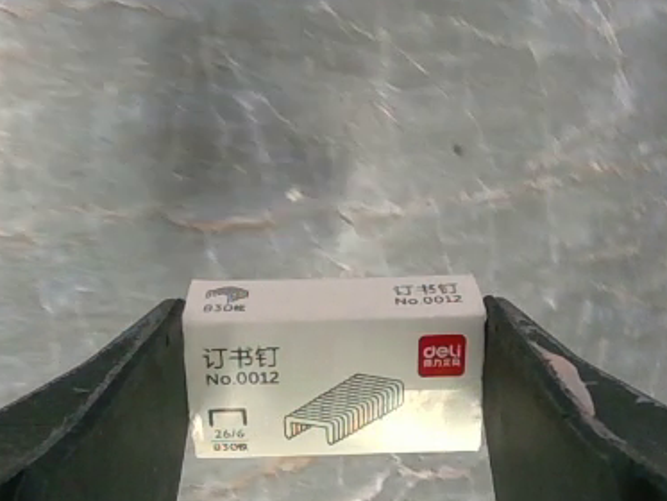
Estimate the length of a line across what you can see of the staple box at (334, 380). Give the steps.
Actual size: about 3.2 cm
Endpoints: (332, 280), (336, 454)
Size in the image = sqrt((336 - 332)^2 + (454 - 280)^2) = 174 px
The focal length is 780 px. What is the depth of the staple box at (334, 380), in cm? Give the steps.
Depth = focal length * actual size / size in the image = 780 * 3.2 / 174 = 14.3 cm
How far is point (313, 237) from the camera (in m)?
0.208
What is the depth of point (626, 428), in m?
0.086
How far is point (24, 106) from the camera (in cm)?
18.3
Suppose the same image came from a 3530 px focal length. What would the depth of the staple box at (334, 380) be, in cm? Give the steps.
Depth = focal length * actual size / size in the image = 3530 * 3.2 / 174 = 64.9 cm
